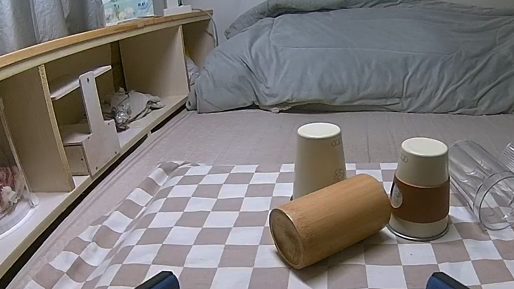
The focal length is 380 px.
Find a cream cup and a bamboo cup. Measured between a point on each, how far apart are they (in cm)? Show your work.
Cream cup: at (319, 161), depth ≈ 45.7 cm
Bamboo cup: at (329, 221), depth ≈ 37.4 cm
Gap across the image ≈ 6.6 cm
Depth gap = 45.7 - 37.4 = 8.3 cm
Total distance = √(gap across the image² + depth gap²) = √(6.6² + 8.3²) = 10.6 cm
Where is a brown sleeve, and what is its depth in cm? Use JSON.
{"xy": [420, 196], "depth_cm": 40.5}
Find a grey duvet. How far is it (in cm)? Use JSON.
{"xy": [429, 58], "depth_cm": 107.7}
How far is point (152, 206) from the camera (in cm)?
51.9
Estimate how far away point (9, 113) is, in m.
0.525
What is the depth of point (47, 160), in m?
0.576
